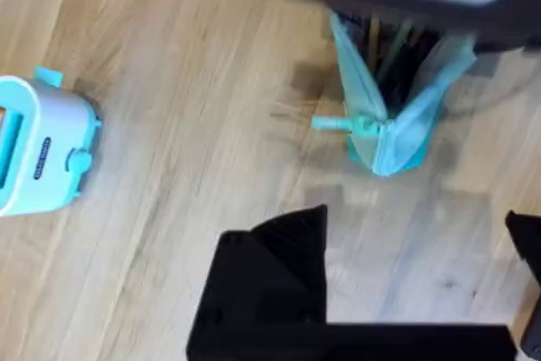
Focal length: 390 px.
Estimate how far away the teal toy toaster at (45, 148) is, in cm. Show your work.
Actual size: about 15.2 cm
Edges: (45, 68), (45, 211)
Apparent size = 211 - 68 = 143 px
Depth = focal length * actual size / apparent size = 390 * 15.2 / 143 = 41.5 cm
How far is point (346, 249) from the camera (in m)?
0.42
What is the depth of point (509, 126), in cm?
40.1
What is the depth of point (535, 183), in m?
0.40
